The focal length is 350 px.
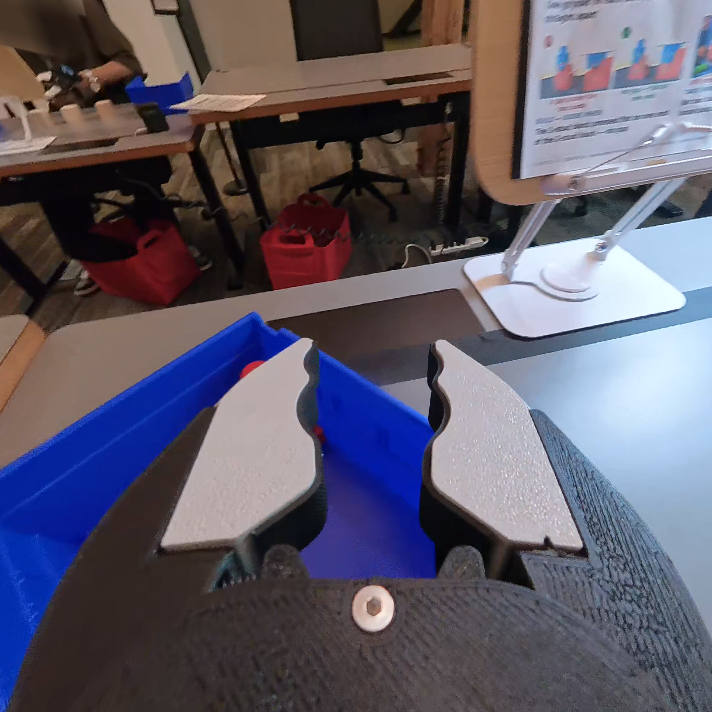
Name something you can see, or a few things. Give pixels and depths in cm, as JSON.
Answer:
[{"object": "blue bin", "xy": [92, 470], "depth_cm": 25.3}]

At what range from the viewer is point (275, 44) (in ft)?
16.403

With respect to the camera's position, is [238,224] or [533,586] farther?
[238,224]

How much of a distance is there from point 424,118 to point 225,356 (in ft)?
4.896

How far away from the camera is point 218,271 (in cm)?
196.6

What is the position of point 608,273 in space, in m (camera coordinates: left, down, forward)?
(-0.329, -0.106, 0.442)

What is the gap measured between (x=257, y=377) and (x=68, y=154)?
164.8 centimetres

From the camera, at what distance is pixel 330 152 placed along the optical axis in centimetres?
311.0

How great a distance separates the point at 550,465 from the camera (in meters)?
0.074

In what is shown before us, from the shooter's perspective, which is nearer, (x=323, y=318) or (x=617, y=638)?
(x=617, y=638)

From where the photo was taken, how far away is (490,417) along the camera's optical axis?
0.088 meters

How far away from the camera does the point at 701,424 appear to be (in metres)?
0.291

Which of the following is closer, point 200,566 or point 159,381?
point 200,566

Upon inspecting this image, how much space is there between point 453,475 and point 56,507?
0.945 ft

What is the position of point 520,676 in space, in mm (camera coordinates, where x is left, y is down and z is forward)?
(-21, 40, 41)

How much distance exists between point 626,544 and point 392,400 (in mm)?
164

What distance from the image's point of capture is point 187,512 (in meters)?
0.068

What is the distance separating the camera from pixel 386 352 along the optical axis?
15.44 inches
